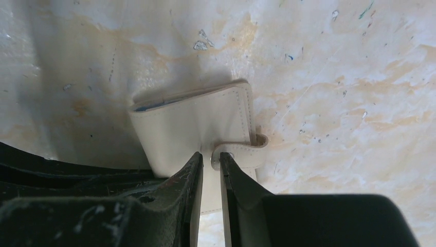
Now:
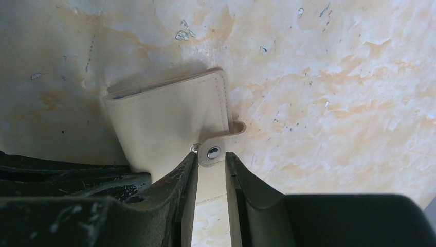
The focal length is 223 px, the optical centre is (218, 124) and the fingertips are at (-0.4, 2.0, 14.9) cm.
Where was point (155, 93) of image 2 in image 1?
[175, 106]
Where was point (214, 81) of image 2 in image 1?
[235, 94]
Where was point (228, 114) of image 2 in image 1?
[251, 126]
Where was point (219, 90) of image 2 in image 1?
[241, 103]
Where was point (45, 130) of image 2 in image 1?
[77, 134]
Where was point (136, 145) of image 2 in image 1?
[158, 153]
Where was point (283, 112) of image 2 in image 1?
[311, 123]
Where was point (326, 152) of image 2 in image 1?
[361, 166]
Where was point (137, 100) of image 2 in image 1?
[157, 113]
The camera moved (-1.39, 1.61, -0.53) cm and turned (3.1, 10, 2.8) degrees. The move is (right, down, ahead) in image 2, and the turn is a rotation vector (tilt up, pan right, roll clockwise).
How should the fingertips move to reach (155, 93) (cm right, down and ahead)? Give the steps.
Match in image 1: (175, 106)
Lens distortion: small
Corrected for the turn = (175, 106) rotated by (-3.1, -10, -2.8) degrees = (132, 121)
Shift in y = 121 - 93 = 28 px
Pixels from centre = 121 - 124 = -3 px
Depth = (focal length * move down - pixels from centre * move ahead) / shift = (223 * 1.61 - (-3) * (-0.53)) / 28 = (359.03 - 1.59) / 28 = 357.44 / 28 = 12.8 cm
Right of the camera = (x - centre x) * depth / focal length = (155 - 218) * 12.8 / 223 = -3.6 cm
Down from the camera = (y - centre y) * depth / focal length = (93 - 124) * 12.8 / 223 = -1.8 cm
From the fingertips = (right, down, depth) - fingertips = (-3.6, -1.8, 12.8) - (-0.4, 2.0, 14.9) = (-3.2, -3.8, -2.1) cm
If I closed now, would that point be between the fingertips? no
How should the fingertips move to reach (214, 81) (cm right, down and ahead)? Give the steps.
Match in image 1: (235, 94)
Lens distortion: small
Corrected for the turn = (235, 94) rotated by (-3.1, -10, -2.8) degrees = (195, 106)
Shift in y = 106 - 81 = 25 px
Pixels from centre = 106 - 124 = -18 px
Depth = (focal length * move down - pixels from centre * move ahead) / shift = (223 * 1.61 - (-18) * (-0.53)) / 25 = (359.03 - 9.54) / 25 = 349.49 / 25 = 14.0 cm
Right of the camera = (x - centre x) * depth / focal length = (214 - 218) * 14.0 / 223 = -0.3 cm
Down from the camera = (y - centre y) * depth / focal length = (81 - 124) * 14.0 / 223 = -2.7 cm
From the fingertips = (right, down, depth) - fingertips = (-0.3, -2.7, 14.0) - (-0.4, 2.0, 14.9) = (0.1, -4.7, -0.9) cm
If I closed now, would that point be between the fingertips? no
